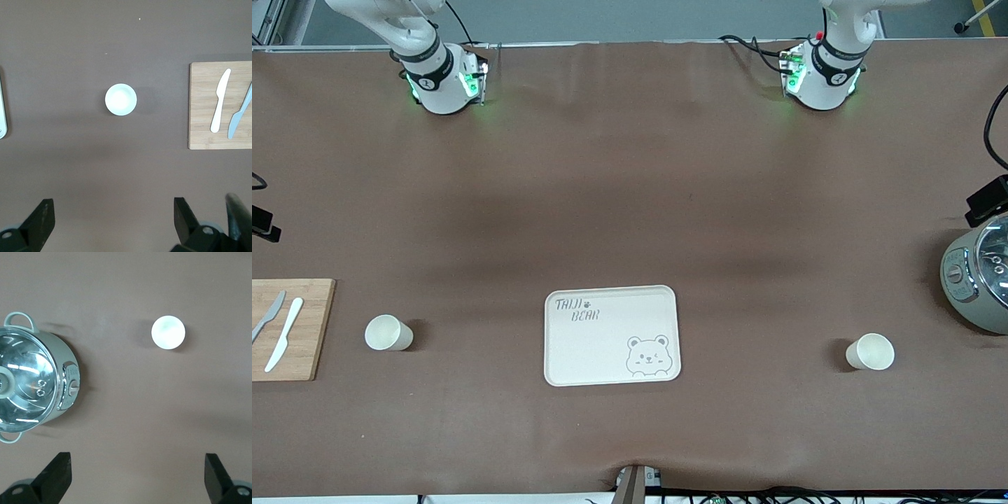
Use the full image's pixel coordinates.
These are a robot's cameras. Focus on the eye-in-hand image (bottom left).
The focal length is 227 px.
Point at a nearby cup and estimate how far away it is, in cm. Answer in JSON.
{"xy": [167, 331], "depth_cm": 54.1}
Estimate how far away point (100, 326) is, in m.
0.617
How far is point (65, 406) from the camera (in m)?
0.553
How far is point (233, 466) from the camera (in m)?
0.630
